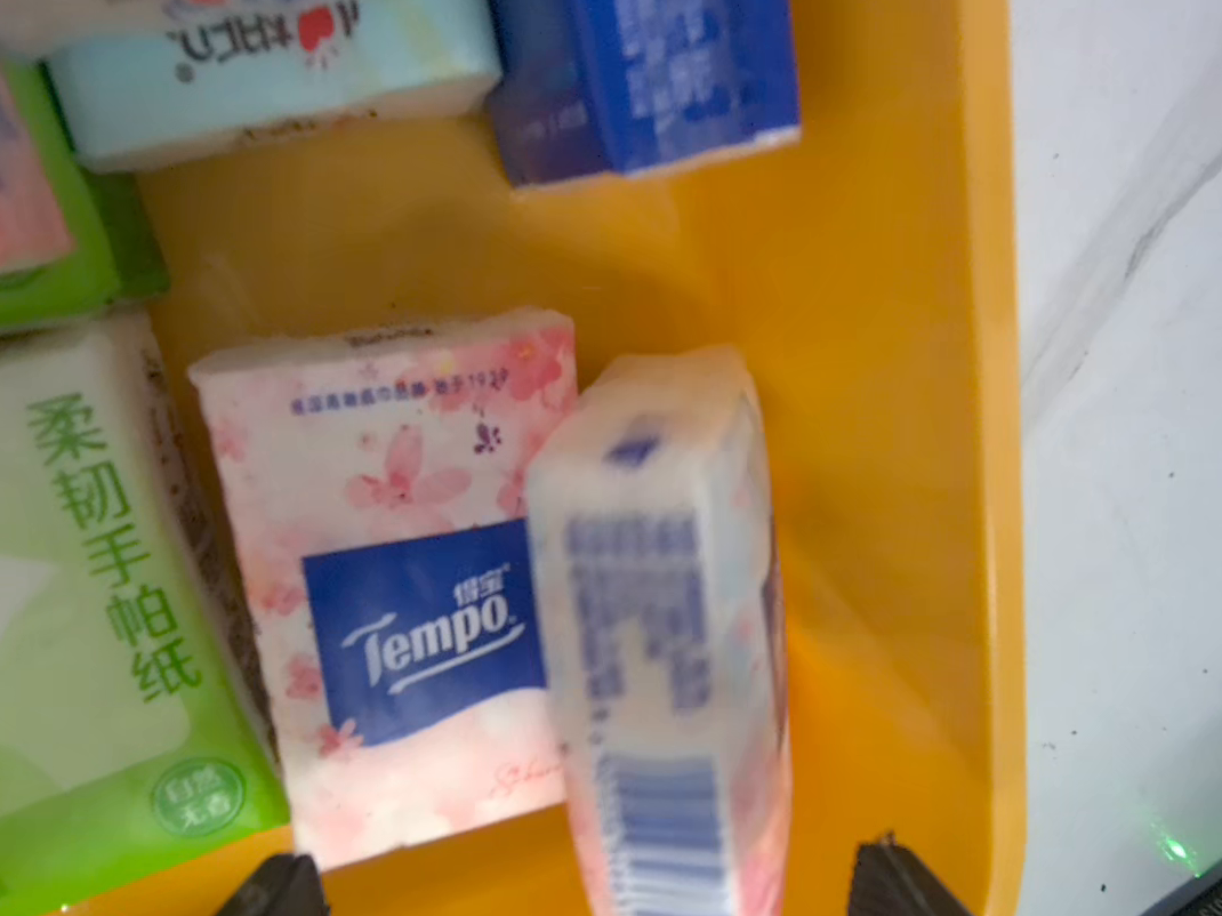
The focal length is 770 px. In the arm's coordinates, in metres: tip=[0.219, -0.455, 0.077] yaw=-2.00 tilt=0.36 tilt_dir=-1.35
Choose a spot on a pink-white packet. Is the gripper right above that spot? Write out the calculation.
Pink-white packet: pixel (667, 658)
Spot straight below the gripper: (521, 784)
Offset right in the image ≈ 0.015 m
Offset up in the image ≈ 0.025 m
Image right, in the arm's axes = (cos(yaw), sin(yaw)) = (cos(-2.00), sin(-2.00)) = (-0.416, -0.909)
Image up, in the arm's axes = (-sin(yaw), cos(yaw)) = (0.909, -0.416)
Move = offset right × image right + offset up × image up = 0.015 × (-0.416, -0.909) + 0.025 × (0.909, -0.416) = (0.016, -0.024) m
Target = tip + move = (0.219, -0.455) + (0.016, -0.024) = (0.235, -0.479) m
Distance to move = √(0.016² + (-0.024)²) = 0.029 m
Lined up (within 0.02 m)? 0.029 ≥ 0.02, so no
